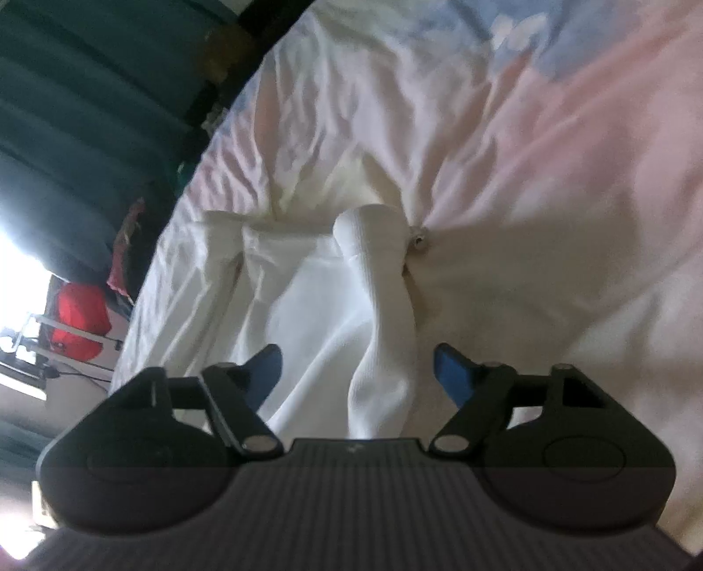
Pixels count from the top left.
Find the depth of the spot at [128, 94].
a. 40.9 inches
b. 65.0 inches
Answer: a
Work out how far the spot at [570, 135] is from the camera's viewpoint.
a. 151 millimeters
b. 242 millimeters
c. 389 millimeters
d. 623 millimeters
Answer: a
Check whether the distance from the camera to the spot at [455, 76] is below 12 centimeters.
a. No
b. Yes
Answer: a
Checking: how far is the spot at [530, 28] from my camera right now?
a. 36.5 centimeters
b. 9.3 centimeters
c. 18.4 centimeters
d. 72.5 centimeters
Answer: c
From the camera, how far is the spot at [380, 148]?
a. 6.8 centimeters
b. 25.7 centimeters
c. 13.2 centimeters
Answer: b
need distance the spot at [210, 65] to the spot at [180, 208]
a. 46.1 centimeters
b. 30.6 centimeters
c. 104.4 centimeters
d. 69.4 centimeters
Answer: c
